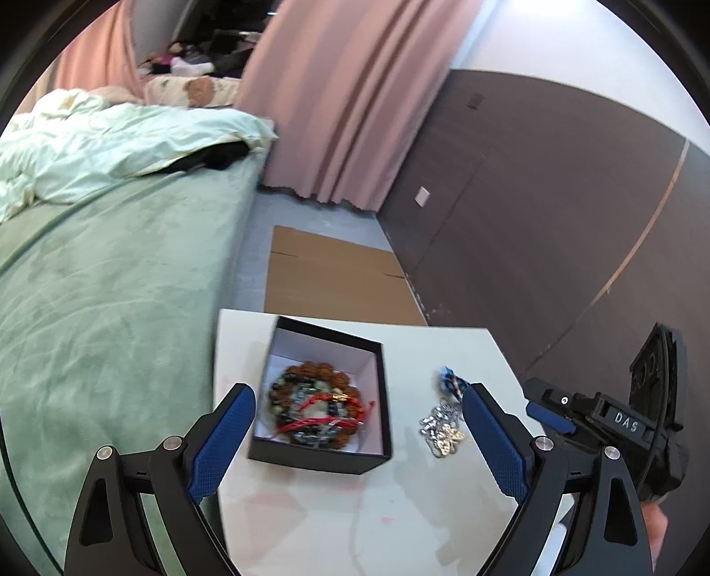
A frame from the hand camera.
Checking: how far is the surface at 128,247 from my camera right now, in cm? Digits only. 28.5
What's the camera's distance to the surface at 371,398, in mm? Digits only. 236
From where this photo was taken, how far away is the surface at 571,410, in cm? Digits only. 13.5
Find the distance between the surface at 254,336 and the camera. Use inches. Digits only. 10.9
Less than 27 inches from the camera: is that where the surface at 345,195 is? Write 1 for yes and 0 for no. 0
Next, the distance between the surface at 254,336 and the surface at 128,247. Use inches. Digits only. 9.4
